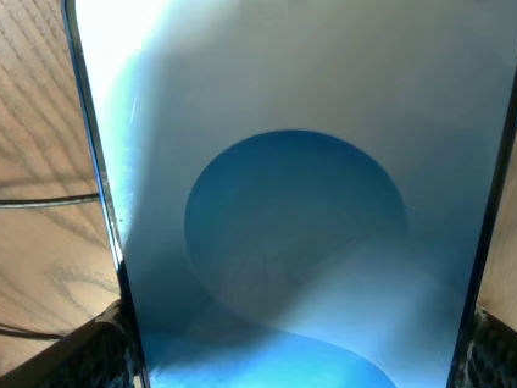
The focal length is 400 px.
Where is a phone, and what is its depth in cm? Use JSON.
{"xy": [301, 98], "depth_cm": 6.9}
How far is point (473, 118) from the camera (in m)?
0.071
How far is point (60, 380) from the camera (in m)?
0.071
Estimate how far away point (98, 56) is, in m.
0.067
